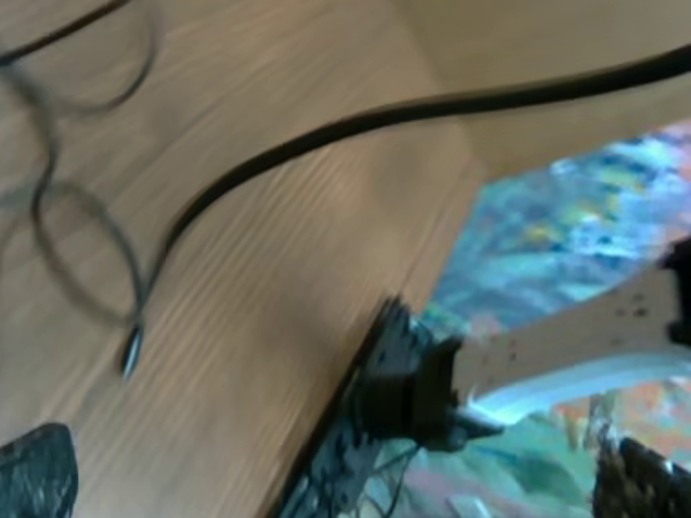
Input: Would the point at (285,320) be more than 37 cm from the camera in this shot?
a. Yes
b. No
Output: a.
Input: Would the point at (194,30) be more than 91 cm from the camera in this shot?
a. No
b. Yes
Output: a.
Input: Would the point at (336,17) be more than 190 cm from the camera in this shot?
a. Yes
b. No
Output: b.
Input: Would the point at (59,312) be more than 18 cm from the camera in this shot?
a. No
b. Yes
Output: b.
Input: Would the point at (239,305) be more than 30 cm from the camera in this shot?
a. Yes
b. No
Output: a.
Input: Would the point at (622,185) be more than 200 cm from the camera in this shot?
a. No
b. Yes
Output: a.
